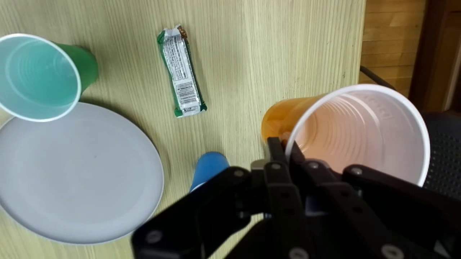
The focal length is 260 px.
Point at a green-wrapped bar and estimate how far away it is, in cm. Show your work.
Position in the image: (182, 72)
Edges: (167, 28), (192, 115)
Size in the image = sqrt((192 - 167)**2 + (115 - 28)**2) = 91 px
Physical size ~ 13.3 cm
Distance = focal length * physical size / size in the image = 260 * 13.3 / 91 = 38.0 cm
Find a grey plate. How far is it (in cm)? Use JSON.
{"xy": [83, 172], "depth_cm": 44.5}
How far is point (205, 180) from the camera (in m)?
0.39
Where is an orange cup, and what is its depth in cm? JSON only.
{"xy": [360, 133], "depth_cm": 19.6}
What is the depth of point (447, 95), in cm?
108.4
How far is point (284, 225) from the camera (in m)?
0.08
